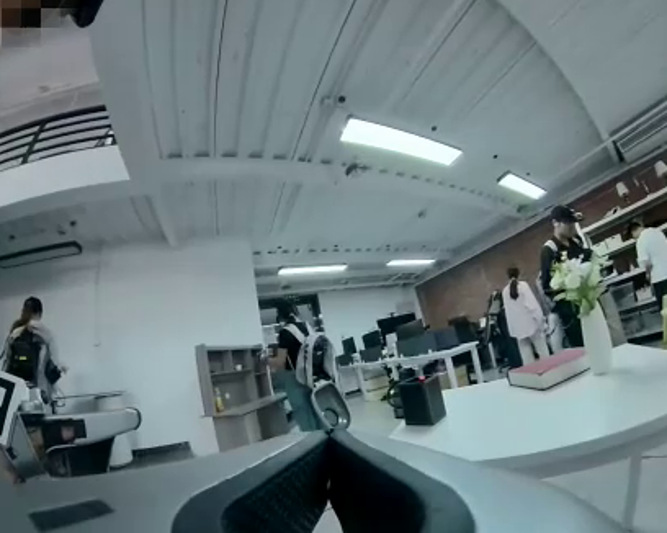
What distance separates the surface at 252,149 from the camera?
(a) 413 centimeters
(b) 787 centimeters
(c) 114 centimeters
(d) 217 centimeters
d
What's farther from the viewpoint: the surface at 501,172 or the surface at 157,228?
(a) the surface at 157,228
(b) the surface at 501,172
b
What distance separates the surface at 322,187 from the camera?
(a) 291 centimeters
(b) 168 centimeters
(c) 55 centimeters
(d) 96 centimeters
a
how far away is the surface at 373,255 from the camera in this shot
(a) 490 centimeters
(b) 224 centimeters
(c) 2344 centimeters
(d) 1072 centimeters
a
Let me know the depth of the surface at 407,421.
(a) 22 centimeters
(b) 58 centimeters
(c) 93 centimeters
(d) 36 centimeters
b
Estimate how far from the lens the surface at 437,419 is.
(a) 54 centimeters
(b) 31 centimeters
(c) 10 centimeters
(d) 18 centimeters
a
